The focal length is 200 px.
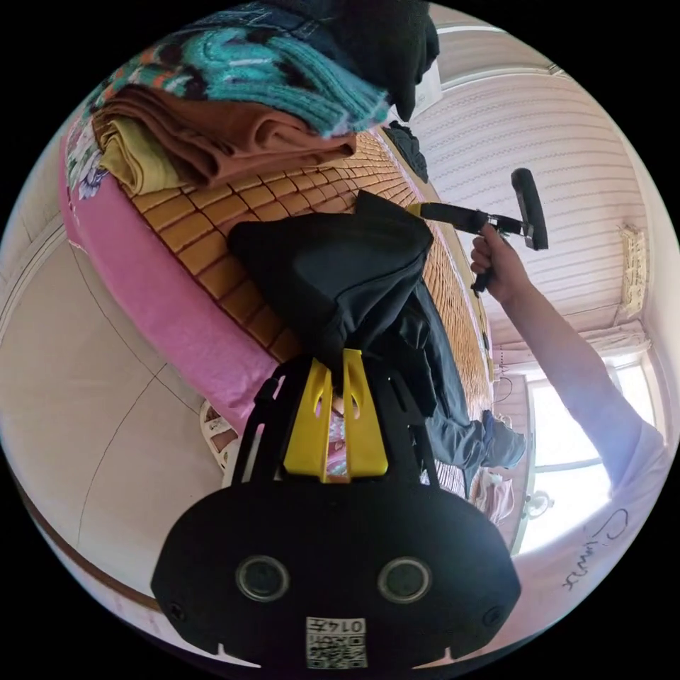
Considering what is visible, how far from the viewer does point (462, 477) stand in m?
0.526

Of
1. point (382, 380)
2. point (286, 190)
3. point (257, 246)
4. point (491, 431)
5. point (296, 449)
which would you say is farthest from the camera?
point (491, 431)

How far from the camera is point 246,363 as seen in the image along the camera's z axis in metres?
0.146

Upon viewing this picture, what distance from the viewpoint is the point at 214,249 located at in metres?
0.125

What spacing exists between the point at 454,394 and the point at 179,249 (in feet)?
1.890

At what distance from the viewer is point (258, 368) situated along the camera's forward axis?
0.492 feet

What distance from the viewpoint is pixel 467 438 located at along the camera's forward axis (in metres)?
0.516

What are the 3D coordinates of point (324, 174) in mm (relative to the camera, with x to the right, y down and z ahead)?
(-30, -263, 236)

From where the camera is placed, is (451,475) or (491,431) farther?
(491,431)

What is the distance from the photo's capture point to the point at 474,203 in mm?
1259

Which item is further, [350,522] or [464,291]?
[464,291]

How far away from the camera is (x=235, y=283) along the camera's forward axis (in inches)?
5.36

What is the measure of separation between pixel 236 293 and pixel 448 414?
48.4cm

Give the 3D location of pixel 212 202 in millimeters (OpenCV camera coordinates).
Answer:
(-113, -124, 122)

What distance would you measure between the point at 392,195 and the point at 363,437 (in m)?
0.583

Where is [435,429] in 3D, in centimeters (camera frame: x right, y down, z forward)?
(18.8, 16.9, 36.6)

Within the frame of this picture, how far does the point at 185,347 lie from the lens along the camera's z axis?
127mm

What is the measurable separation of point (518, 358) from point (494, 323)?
531 millimetres

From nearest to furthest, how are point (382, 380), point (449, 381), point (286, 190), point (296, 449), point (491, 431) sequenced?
1. point (296, 449)
2. point (382, 380)
3. point (286, 190)
4. point (449, 381)
5. point (491, 431)

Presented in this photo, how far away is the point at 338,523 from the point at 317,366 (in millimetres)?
77

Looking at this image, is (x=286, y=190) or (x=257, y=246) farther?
(x=286, y=190)

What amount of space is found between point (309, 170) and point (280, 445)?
1.057 ft

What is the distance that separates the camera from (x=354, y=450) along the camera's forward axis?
2.61 inches
